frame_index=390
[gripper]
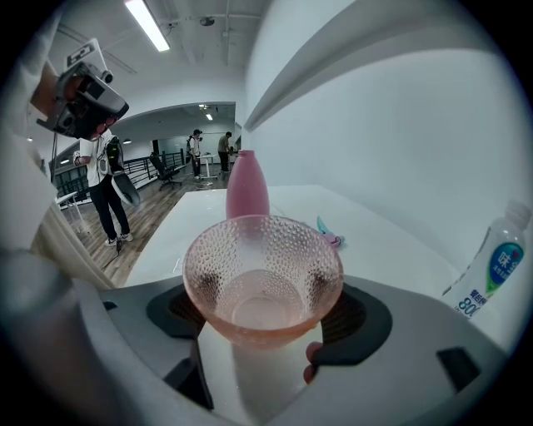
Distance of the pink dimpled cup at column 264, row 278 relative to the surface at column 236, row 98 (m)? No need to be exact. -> 3.7 meters.
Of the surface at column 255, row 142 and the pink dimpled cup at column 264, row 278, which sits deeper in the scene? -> The surface at column 255, row 142.
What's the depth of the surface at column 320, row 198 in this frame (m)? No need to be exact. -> 0.4 meters.
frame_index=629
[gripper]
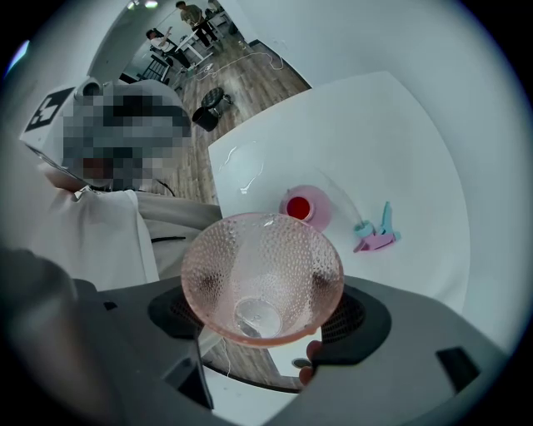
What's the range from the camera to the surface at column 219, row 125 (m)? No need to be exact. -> 1.4 meters.
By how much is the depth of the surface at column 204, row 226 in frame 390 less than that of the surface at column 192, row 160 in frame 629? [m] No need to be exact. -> 1.3 meters.
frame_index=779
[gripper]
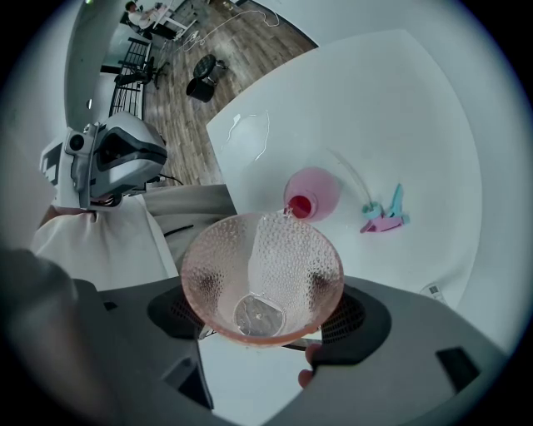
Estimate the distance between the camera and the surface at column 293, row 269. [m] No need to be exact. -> 0.1 meters.
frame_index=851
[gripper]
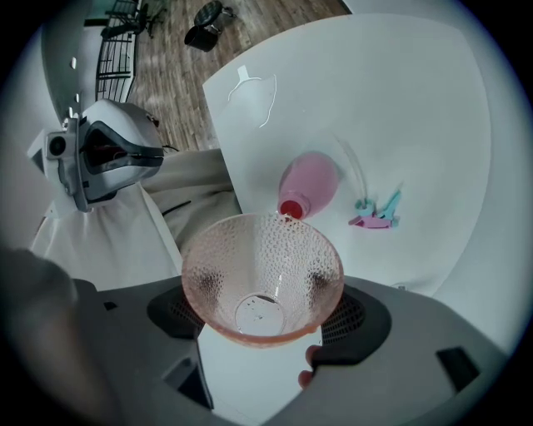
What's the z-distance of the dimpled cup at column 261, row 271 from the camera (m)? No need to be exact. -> 0.1 meters.
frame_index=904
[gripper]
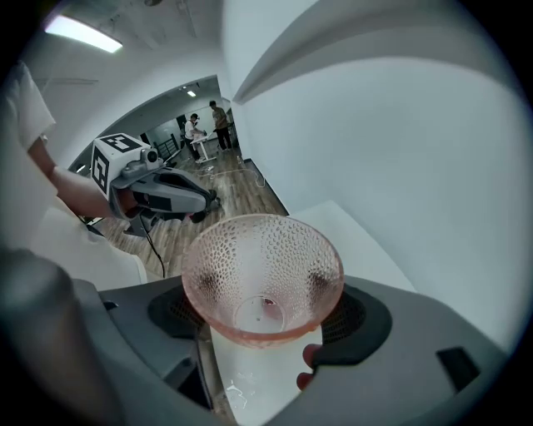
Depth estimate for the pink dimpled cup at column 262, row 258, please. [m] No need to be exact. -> 0.1 meters.
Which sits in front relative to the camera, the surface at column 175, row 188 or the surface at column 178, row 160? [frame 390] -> The surface at column 175, row 188.
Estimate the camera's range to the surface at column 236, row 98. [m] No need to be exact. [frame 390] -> 2.4 meters.
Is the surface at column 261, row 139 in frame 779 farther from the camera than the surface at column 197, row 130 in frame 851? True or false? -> False.
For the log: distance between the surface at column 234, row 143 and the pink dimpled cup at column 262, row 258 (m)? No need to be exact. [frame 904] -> 5.1 meters.
